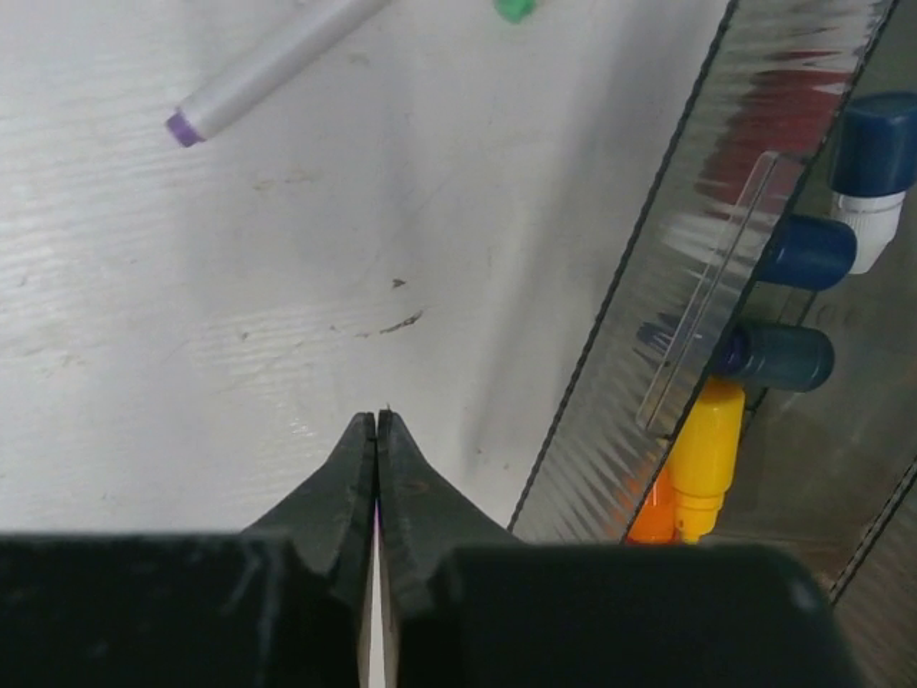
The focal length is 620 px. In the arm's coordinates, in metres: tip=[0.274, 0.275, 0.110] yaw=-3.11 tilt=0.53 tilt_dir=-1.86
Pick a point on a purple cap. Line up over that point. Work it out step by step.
Purple cap: at (181, 128)
Going straight down, the gripper lands at: (335, 309)
Offset right in the image ≈ -0.048 m
Offset up in the image ≈ 0.065 m
Image right, in the arm's axes = (cos(yaw), sin(yaw)) = (cos(-3.11), sin(-3.11)) = (-1.000, -0.032)
Image up, in the arm's axes = (-sin(yaw), cos(yaw)) = (0.032, -1.000)
Move = offset right × image right + offset up × image up = -0.048 × (-1.000, -0.032) + 0.065 × (0.032, -1.000) = (0.050, -0.063) m
Goal = tip + move = (0.274, 0.275) + (0.050, -0.063) = (0.324, 0.212) m
Length of the move = √(0.050² + (-0.063)²) = 0.080 m
Lined up to begin with (within 0.02 m)? 0.080 ≥ 0.02, so no
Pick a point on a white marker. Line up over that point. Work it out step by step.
White marker: at (265, 65)
Going straight down, the gripper lands at: (335, 309)
Offset right in the image ≈ -0.020 m
Offset up in the image ≈ 0.084 m
Image right, in the arm's axes = (cos(yaw), sin(yaw)) = (cos(-3.11), sin(-3.11)) = (-1.000, -0.032)
Image up, in the arm's axes = (-sin(yaw), cos(yaw)) = (0.032, -1.000)
Move = offset right × image right + offset up × image up = -0.020 × (-1.000, -0.032) + 0.084 × (0.032, -1.000) = (0.023, -0.083) m
Goal = tip + move = (0.274, 0.275) + (0.023, -0.083) = (0.297, 0.192) m
Length of the move = √(0.023² + (-0.083)²) = 0.086 m
Lined up to begin with (within 0.02 m)? 0.086 ≥ 0.02, so no
